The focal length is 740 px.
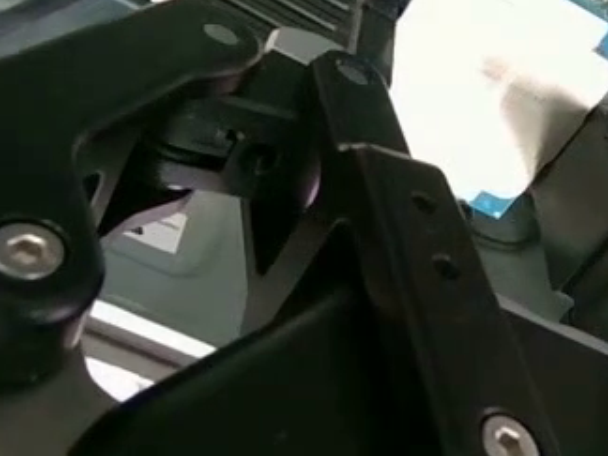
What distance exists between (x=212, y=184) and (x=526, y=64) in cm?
6.6

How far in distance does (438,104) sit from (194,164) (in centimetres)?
5.6

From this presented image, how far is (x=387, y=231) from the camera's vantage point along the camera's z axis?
8.2 centimetres

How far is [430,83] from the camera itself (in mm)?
139

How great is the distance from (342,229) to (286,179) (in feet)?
0.07

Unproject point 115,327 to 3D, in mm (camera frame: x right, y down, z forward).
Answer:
(-43, 23, 185)

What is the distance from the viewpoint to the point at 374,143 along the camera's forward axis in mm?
98

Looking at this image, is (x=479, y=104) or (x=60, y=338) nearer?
(x=60, y=338)

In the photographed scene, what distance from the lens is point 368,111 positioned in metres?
0.10

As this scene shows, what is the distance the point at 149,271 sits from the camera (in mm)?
200

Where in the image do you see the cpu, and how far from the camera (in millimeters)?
[501,60], 136 millimeters

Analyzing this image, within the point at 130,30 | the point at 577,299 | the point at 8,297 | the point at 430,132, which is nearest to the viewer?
the point at 8,297

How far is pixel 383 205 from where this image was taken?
0.09 meters

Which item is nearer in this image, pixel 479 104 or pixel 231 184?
pixel 231 184

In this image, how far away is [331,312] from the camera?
8.0 centimetres

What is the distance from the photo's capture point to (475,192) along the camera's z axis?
0.16 meters

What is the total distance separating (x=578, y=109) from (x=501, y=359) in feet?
0.28

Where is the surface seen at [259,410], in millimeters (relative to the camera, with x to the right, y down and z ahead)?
(-4, 16, 68)
